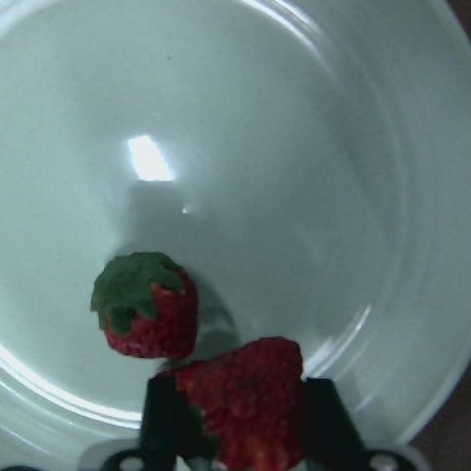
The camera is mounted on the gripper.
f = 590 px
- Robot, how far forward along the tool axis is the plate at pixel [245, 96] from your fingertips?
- It's 0.026 metres.
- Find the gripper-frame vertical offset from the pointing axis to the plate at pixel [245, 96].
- The gripper should go 0.093 metres up.
